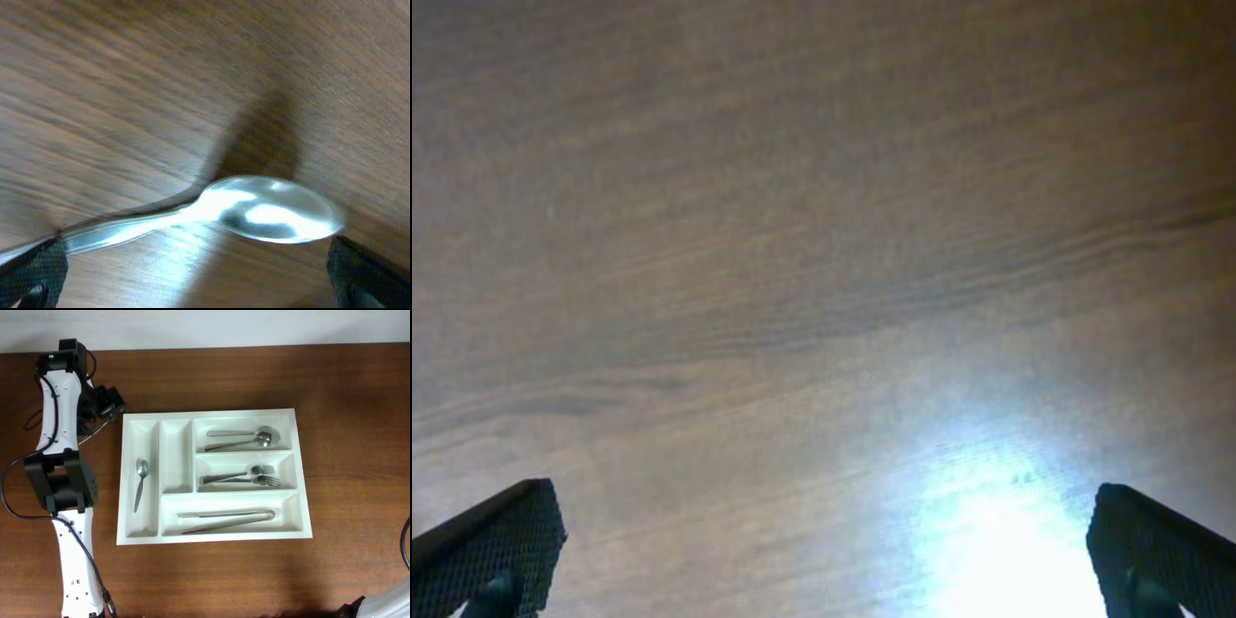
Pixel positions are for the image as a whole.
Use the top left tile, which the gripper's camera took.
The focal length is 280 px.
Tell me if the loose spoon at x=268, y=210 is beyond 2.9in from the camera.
Yes.
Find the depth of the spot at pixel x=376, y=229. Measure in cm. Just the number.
12.7
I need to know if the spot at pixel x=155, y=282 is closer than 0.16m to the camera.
Yes.
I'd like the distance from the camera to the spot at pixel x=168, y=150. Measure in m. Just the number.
0.088
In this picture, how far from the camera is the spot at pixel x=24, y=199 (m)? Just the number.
0.086
